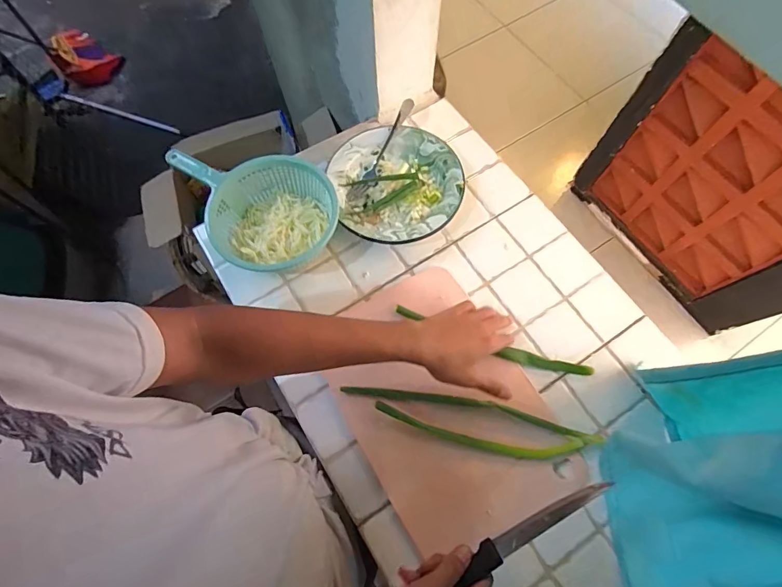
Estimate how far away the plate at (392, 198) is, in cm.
64.4
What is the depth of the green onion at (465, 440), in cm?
52.1
